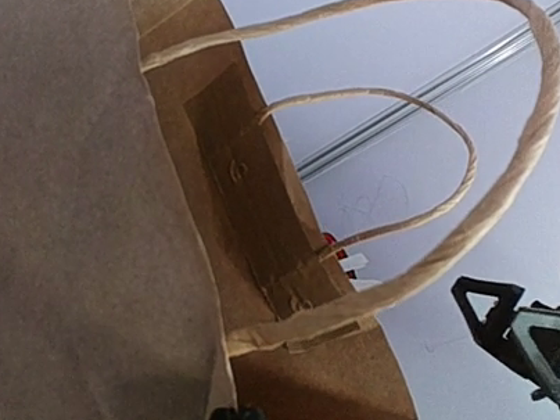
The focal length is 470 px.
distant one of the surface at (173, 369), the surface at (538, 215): the surface at (538, 215)
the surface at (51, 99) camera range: 111 mm
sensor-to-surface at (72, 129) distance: 107 mm
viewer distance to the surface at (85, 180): 104 mm
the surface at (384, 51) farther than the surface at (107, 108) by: 688 mm
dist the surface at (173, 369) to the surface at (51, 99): 75 mm
